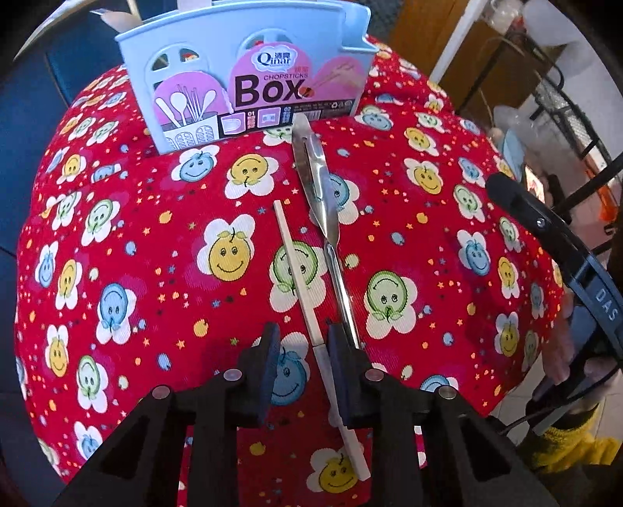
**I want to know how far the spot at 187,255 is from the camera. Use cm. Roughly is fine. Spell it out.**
thirteen centimetres

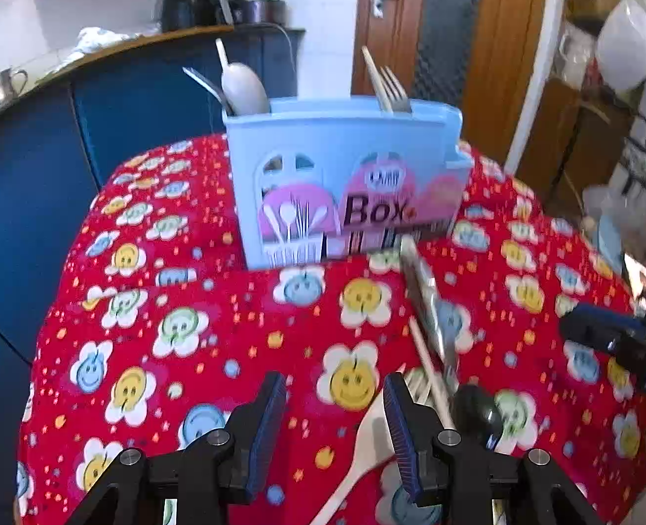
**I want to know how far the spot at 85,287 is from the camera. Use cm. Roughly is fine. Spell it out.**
twenty-one centimetres

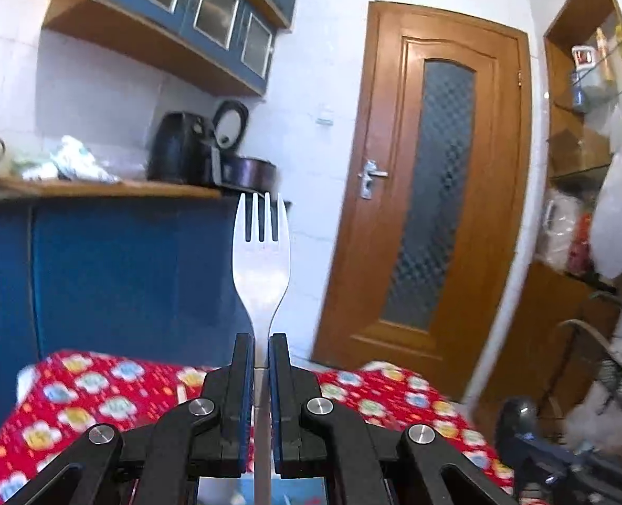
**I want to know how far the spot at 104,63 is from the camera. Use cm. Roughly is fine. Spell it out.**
eighty-seven centimetres

